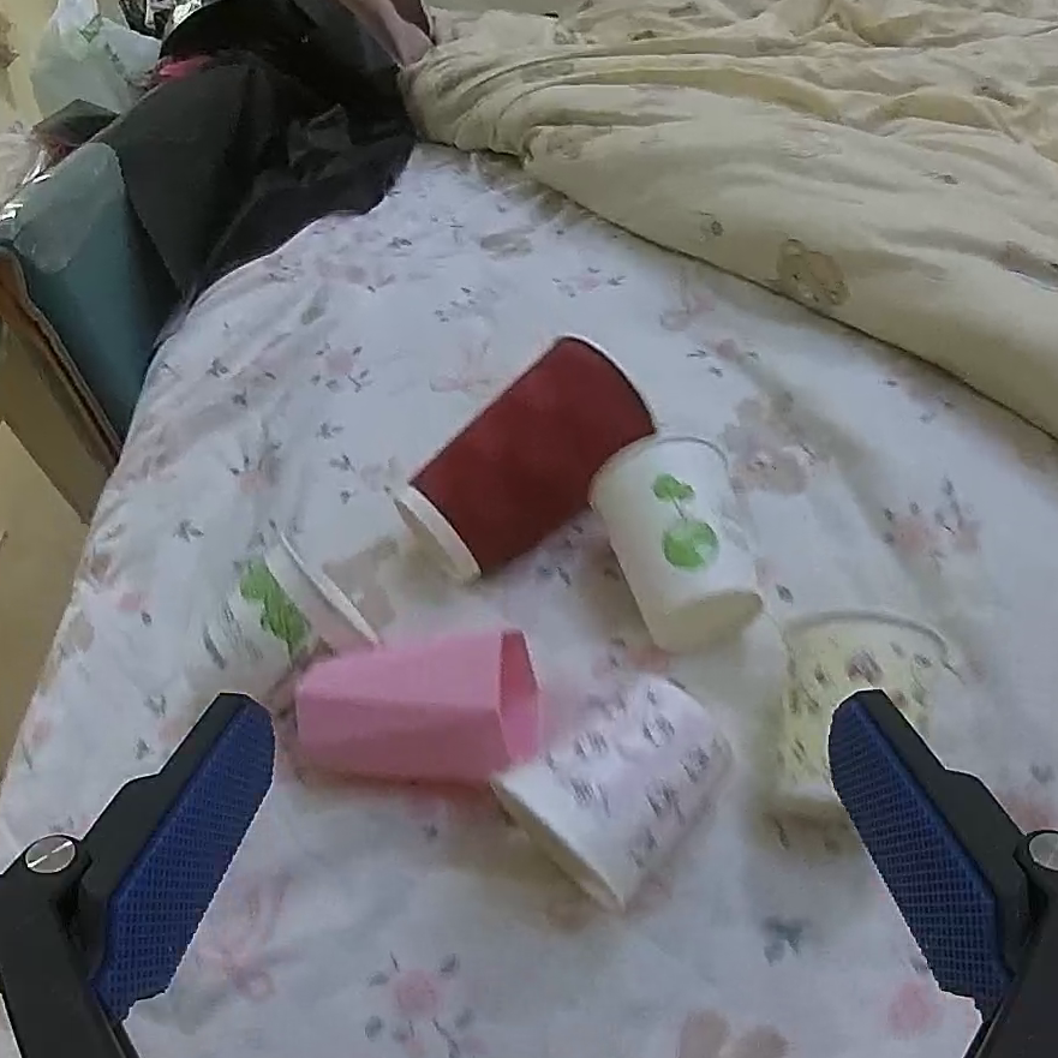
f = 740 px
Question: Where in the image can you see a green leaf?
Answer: 683,539

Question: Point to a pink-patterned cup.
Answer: 623,798

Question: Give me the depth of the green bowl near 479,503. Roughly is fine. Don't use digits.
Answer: Not in view.

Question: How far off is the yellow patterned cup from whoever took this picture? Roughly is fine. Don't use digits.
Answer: Twenty-five centimetres.

